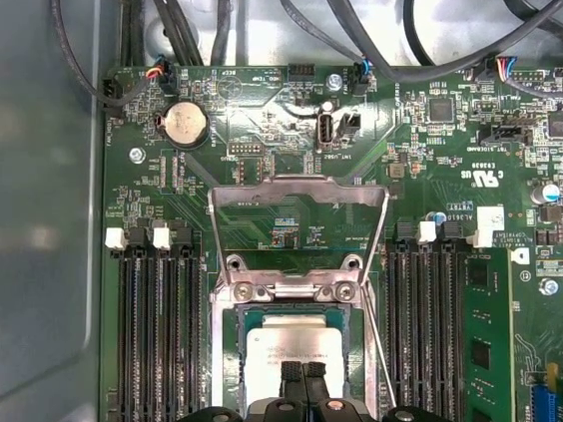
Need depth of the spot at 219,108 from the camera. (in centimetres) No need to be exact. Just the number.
19
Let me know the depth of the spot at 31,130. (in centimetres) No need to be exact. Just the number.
14
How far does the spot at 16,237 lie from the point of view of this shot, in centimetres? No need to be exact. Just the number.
13
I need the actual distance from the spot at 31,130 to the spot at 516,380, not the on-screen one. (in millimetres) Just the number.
229
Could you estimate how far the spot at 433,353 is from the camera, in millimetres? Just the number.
179
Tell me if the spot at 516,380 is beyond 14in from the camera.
no
